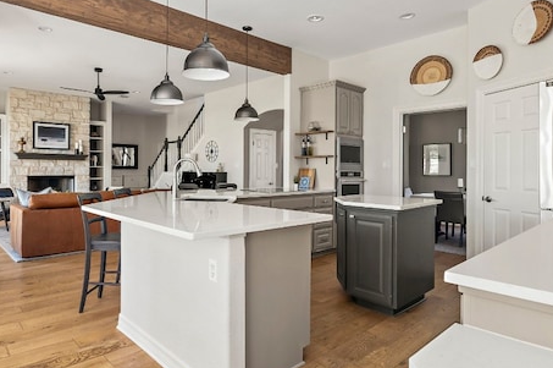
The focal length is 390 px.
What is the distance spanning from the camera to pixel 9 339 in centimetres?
262

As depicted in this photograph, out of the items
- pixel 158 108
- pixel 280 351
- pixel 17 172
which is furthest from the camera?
pixel 158 108

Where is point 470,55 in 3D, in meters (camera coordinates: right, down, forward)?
(2.21, -1.48, 4.57)

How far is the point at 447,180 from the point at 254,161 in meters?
4.12

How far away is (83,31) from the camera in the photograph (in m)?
4.74

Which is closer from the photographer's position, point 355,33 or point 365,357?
point 365,357

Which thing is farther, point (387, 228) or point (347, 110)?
point (347, 110)

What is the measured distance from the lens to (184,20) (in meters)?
4.39

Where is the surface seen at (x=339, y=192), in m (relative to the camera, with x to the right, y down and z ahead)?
(0.93, 0.12, 5.87)

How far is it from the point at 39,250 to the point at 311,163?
403 cm

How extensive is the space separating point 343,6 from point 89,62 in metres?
4.20

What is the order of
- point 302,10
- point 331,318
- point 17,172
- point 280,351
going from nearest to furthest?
point 280,351, point 331,318, point 302,10, point 17,172

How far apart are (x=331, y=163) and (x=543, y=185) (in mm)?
2668

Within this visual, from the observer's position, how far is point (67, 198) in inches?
204

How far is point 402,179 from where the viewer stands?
591cm

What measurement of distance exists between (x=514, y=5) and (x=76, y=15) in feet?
14.4

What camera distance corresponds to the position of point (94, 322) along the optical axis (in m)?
2.97

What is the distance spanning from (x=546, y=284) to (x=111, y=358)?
7.73ft

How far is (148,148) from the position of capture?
468 inches

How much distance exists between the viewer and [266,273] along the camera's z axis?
218 cm

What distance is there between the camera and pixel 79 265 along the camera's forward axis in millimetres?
4563

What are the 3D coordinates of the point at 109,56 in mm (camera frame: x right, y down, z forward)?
(-2633, -1997, 5837)

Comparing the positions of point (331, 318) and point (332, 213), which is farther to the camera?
point (332, 213)
